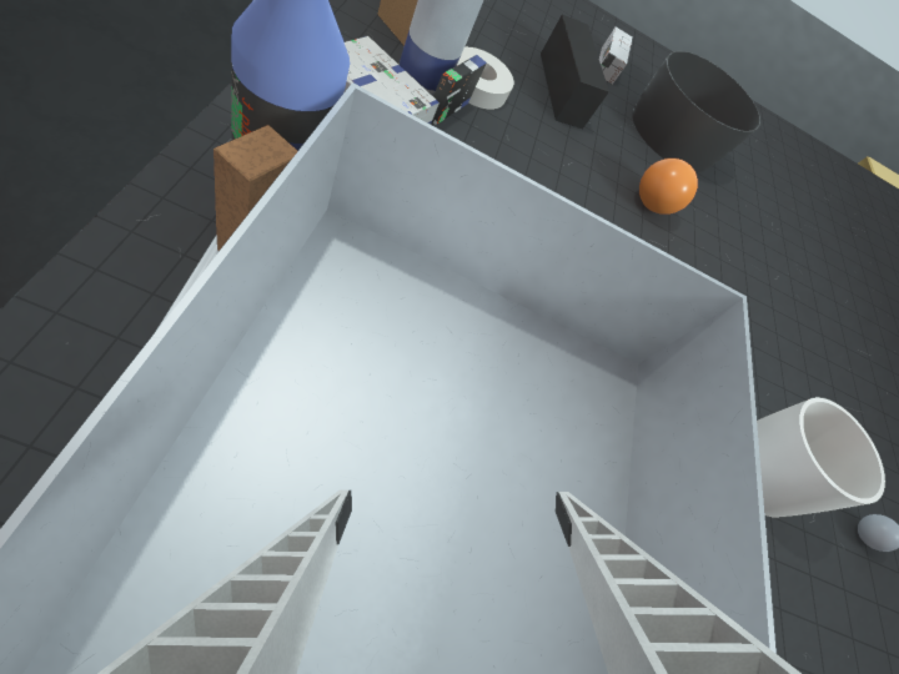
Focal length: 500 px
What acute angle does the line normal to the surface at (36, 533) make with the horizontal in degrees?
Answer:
~0°
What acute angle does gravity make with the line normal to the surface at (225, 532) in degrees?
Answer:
~0°
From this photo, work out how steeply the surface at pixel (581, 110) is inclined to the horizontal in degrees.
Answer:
~90°
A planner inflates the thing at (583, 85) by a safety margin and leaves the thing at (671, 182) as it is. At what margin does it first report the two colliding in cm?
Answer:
~9.0 cm
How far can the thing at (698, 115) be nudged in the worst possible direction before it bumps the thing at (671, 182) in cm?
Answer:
~7.0 cm
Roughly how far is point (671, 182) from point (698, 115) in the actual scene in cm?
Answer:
~12.0 cm
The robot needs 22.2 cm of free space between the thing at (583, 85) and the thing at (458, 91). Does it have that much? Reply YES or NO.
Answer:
NO
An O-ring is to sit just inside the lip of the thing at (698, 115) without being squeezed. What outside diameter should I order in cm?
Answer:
~13.4 cm
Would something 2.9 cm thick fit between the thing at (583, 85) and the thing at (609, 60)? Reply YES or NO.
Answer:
YES
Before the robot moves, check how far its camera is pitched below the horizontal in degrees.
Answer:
~54°
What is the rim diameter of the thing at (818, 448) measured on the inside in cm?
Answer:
~7.2 cm
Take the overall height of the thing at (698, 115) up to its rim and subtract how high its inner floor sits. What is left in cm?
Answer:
~6.5 cm
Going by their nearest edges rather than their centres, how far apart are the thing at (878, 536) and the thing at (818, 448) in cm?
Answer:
~5.8 cm
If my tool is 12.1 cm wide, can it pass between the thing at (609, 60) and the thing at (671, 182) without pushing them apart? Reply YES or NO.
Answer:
YES
